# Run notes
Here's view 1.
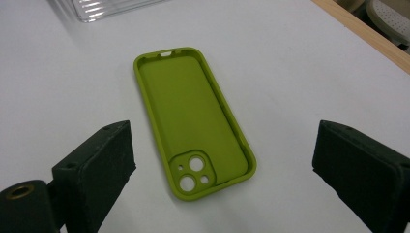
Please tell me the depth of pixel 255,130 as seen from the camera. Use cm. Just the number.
21.1
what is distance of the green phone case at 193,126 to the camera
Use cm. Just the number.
20.0
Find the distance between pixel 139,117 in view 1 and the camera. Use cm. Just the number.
19.6
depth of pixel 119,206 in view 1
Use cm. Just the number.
15.6
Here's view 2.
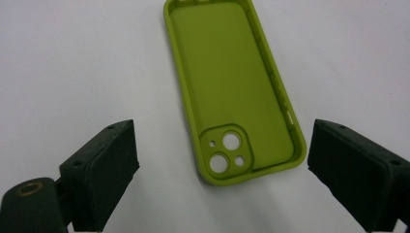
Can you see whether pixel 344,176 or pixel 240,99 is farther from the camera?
pixel 240,99
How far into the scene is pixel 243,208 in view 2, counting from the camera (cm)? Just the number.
14.0
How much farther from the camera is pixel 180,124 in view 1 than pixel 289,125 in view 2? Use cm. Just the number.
4.0
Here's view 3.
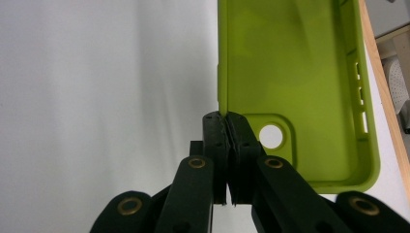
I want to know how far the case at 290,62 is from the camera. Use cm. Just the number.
11.2
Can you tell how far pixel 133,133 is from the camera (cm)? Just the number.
16.7
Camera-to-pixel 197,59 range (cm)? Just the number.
20.6
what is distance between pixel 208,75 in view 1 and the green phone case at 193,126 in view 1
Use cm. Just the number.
6.3
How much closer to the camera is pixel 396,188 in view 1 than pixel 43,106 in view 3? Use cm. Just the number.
8.2
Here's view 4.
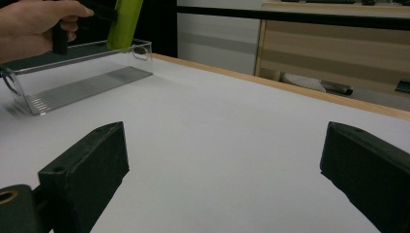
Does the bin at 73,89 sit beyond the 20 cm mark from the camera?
Yes
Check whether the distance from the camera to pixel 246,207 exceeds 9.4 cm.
Yes
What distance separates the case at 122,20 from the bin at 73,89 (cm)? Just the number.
17.8
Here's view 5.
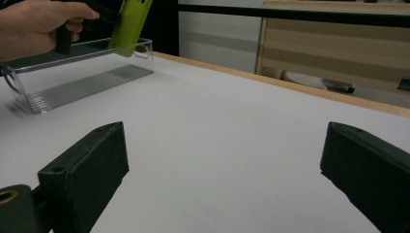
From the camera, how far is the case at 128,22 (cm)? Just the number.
45.3
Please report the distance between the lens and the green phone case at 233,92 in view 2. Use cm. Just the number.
16.4
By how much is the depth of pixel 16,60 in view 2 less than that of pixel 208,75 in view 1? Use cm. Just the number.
7.6
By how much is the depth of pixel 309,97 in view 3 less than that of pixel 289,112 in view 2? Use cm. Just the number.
5.0
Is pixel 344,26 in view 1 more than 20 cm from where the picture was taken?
Yes
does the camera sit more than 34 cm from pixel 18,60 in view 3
No
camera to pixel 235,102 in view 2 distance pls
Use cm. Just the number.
16.2
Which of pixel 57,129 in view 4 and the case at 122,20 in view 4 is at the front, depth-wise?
pixel 57,129 in view 4
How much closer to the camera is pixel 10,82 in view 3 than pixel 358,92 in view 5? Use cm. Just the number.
155.3
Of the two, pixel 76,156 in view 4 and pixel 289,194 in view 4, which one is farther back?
pixel 289,194 in view 4
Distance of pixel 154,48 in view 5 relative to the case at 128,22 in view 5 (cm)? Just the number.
123.3
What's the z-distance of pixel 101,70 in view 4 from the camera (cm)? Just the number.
39.4
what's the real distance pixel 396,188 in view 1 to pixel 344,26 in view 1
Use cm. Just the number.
36.6
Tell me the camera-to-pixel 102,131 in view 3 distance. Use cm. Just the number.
15.7
